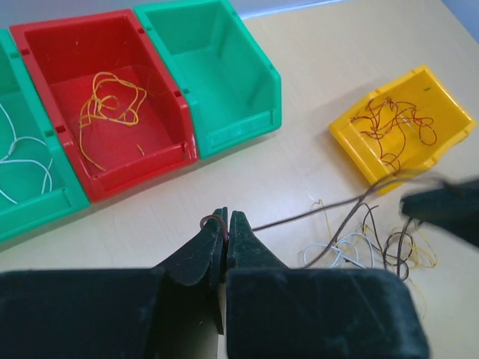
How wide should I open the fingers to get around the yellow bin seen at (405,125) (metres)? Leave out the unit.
0.118

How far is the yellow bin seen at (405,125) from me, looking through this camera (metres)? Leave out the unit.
0.472

